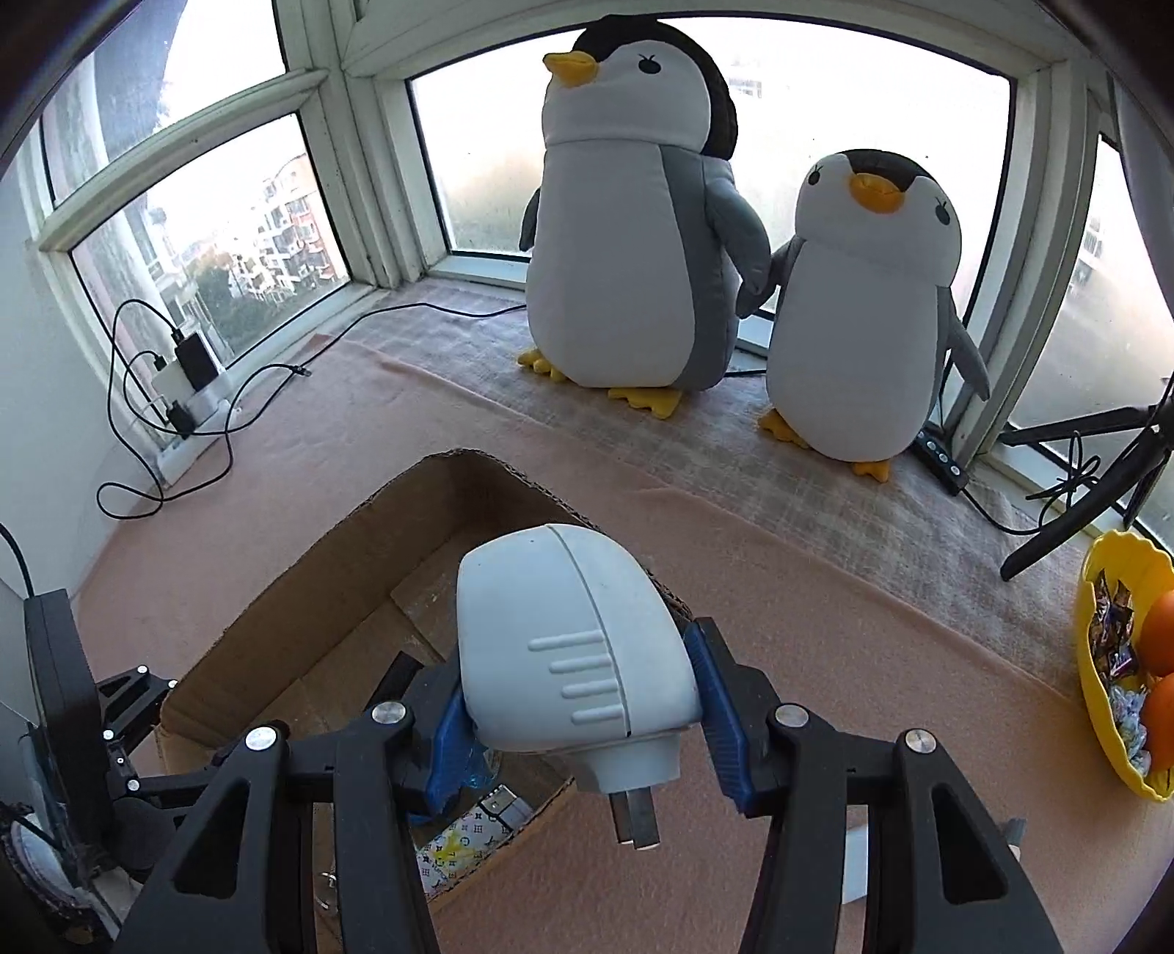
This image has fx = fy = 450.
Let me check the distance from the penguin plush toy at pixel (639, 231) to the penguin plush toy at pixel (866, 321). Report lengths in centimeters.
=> 14.9
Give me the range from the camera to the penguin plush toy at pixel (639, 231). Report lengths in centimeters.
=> 24.7
